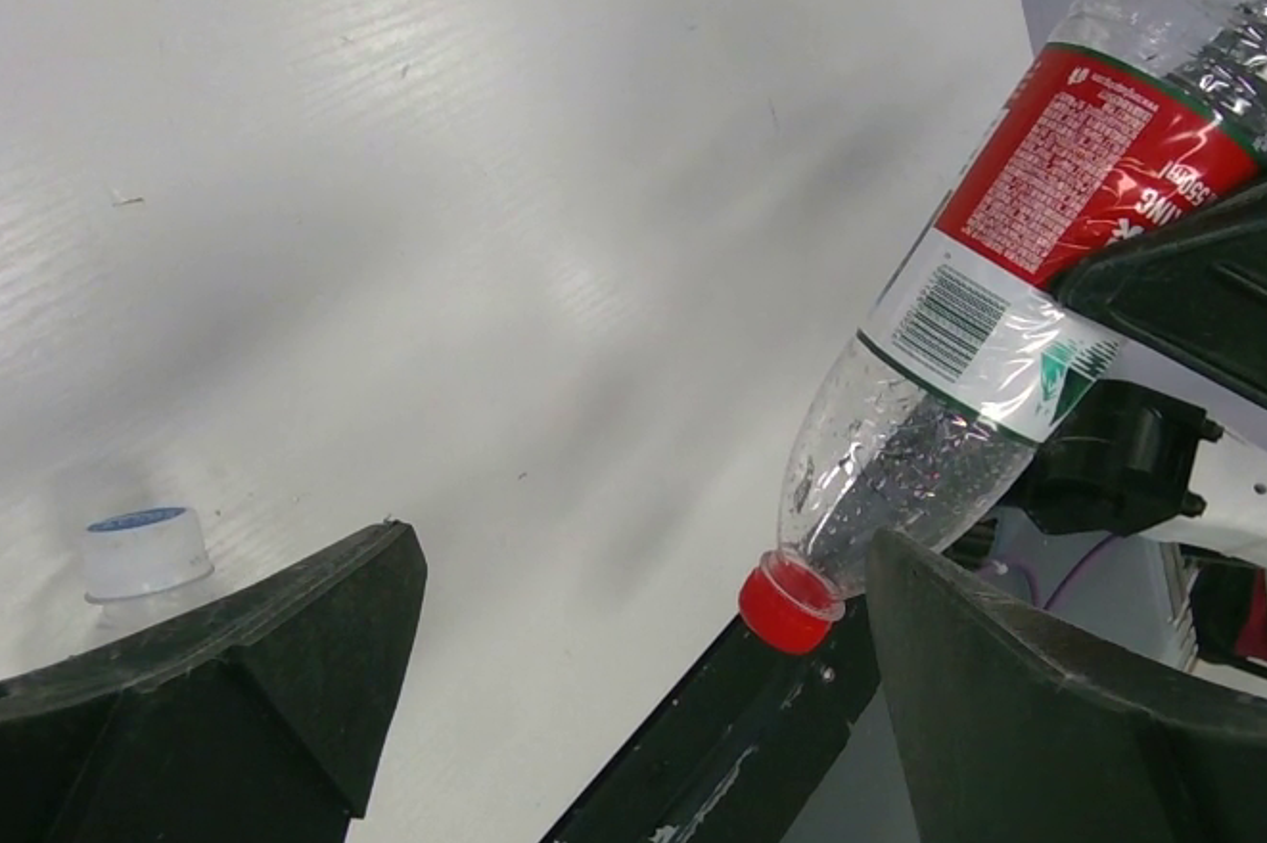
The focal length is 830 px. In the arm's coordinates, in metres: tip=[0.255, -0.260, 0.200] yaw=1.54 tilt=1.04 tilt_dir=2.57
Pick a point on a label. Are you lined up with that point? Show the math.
Label: pixel (1105, 161)
Where the gripper would land if lowered straight down: (304, 472)
Offset right in the image ≈ 0.118 m
Offset up in the image ≈ 0.084 m
Image right, in the arm's axes = (cos(yaw), sin(yaw)) = (cos(1.54), sin(1.54)) = (0.031, 1.000)
Image up, in the arm's axes = (-sin(yaw), cos(yaw)) = (-1.000, 0.031)
Move = offset right * image right + offset up * image up = 0.118 * (0.031, 1.000) + 0.084 * (-1.000, 0.031) = (-0.080, 0.121) m
New position = tip + move = (0.255, -0.260) + (-0.080, 0.121) = (0.175, -0.139) m
Distance to move = sqrt((-0.080)^2 + 0.121^2) = 0.145 m
Lined up (within 0.02 m)? 0.145 >= 0.02, so no
